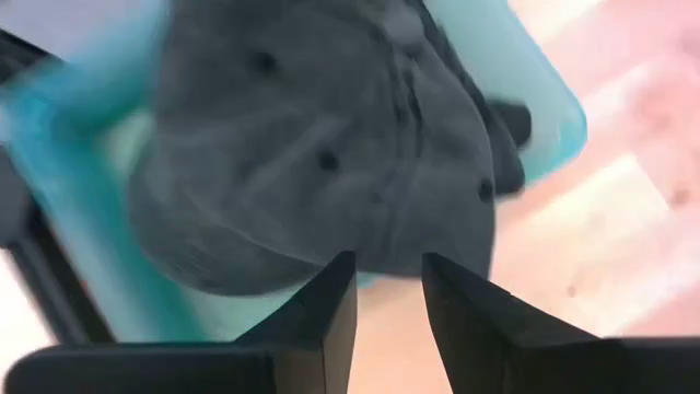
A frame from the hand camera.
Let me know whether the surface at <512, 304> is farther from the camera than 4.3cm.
Yes.
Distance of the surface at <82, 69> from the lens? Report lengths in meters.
0.204m.
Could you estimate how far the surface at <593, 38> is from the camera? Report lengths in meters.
0.241m.
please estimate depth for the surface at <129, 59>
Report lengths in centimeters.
20.8cm.
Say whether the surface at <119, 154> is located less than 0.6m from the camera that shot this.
Yes.
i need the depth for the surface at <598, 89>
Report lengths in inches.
9.4in.
